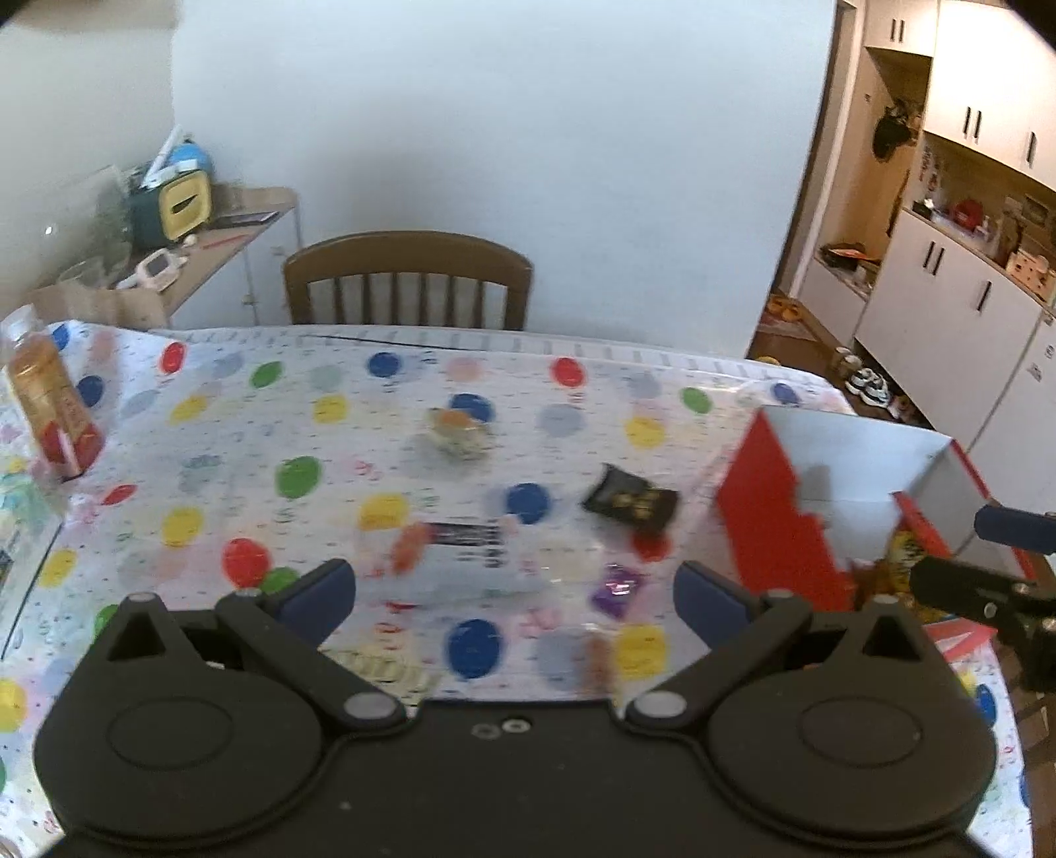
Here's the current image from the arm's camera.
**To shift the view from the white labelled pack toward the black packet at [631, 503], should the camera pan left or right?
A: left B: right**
B

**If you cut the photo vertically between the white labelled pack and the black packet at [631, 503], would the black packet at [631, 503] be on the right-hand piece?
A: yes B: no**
A

